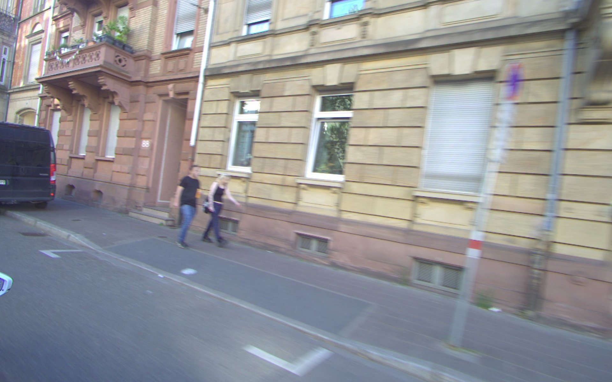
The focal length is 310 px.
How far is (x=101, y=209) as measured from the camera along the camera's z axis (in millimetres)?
11421

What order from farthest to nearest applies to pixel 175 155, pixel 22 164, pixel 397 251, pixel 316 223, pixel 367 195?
pixel 175 155
pixel 22 164
pixel 316 223
pixel 367 195
pixel 397 251

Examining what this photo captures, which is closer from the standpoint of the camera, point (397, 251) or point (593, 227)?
point (593, 227)

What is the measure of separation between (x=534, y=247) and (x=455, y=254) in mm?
1171

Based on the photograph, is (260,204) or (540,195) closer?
(540,195)

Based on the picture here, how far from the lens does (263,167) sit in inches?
318

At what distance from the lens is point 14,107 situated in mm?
17575

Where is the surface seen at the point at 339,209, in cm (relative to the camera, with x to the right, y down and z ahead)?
(72, 22, 696)

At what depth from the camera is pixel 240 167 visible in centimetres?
893

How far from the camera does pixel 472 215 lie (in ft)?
18.2

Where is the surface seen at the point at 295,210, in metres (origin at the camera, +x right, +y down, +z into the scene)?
(-0.29, 0.26, 7.45)

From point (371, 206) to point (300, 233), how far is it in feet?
6.02

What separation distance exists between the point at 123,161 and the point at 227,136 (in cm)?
483

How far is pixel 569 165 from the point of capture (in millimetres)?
4765

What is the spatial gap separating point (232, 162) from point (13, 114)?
16.9 metres

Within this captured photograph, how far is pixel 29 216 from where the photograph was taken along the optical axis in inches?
340

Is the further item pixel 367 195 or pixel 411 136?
pixel 367 195

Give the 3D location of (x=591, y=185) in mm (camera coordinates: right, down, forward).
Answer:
(4167, -197, 4615)

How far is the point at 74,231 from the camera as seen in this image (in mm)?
7413

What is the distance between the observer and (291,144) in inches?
302

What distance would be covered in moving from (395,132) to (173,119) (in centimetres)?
824

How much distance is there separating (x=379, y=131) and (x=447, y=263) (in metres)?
2.81

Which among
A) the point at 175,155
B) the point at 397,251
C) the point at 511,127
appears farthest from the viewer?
the point at 175,155
